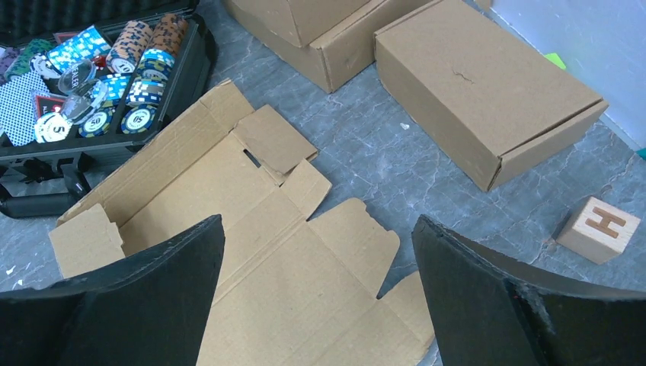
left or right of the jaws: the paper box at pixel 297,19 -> left
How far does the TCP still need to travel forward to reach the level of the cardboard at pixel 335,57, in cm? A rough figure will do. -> 23cm
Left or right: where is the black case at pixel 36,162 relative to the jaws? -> left
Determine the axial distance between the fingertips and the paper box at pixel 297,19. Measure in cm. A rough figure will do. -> 23cm
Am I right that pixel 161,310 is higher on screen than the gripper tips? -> no
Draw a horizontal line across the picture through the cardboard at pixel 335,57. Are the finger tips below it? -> yes
